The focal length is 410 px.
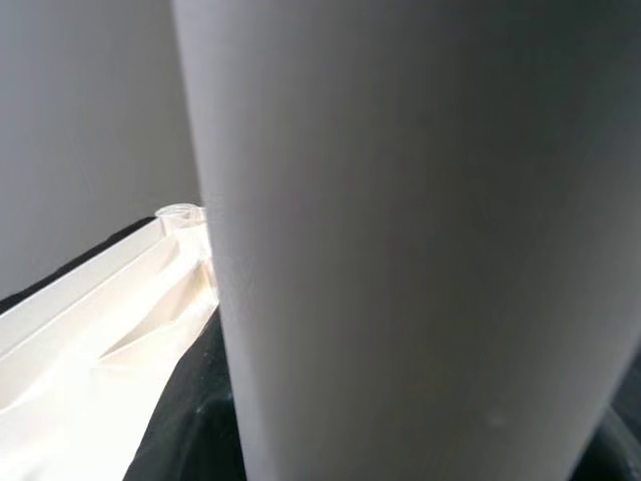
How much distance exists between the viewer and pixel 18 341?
0.287 meters

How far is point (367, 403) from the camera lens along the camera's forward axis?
61 mm

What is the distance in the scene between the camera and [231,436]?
0.066 metres

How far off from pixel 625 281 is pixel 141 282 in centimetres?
39.2

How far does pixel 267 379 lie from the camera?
63mm

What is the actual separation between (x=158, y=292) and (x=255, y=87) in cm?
34.7

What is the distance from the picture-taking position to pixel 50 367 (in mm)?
263

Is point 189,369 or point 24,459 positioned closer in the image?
point 189,369

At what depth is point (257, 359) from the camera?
63mm

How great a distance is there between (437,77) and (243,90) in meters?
0.021

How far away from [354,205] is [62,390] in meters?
0.263

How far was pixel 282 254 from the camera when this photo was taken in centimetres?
5.5

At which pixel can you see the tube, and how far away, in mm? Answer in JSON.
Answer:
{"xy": [401, 241], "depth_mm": 50}

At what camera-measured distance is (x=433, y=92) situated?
44 millimetres

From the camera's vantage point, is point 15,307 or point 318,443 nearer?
point 318,443

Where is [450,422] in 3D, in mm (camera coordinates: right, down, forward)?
(19, 28, 60)

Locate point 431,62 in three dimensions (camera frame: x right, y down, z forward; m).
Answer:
(0.012, -0.018, 0.043)

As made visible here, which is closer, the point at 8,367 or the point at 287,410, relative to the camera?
the point at 287,410
